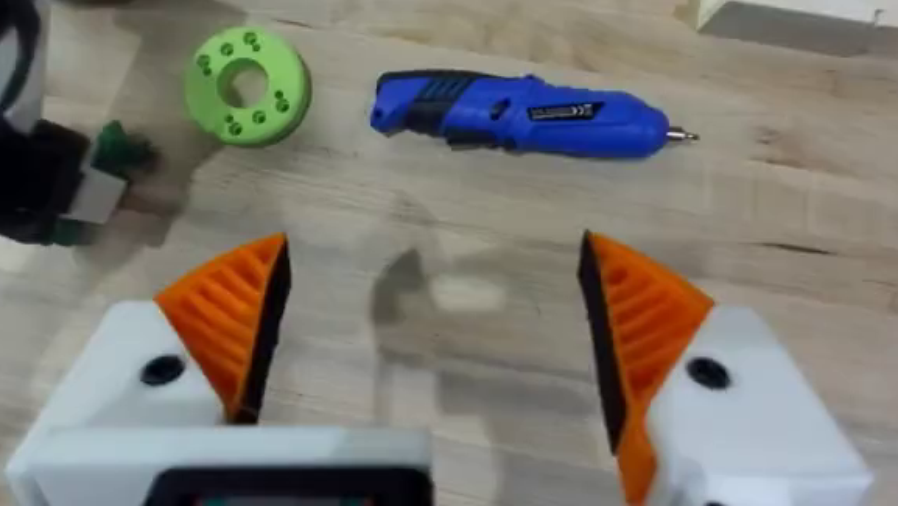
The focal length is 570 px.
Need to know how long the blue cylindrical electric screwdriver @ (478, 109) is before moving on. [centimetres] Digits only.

20.0

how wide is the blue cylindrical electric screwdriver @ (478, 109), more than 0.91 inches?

Yes.

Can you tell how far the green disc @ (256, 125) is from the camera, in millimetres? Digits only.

412

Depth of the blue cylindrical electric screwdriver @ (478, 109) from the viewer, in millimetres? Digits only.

388

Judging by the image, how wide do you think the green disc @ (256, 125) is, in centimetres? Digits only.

9.0

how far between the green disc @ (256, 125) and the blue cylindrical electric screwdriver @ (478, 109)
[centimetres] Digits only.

16.1

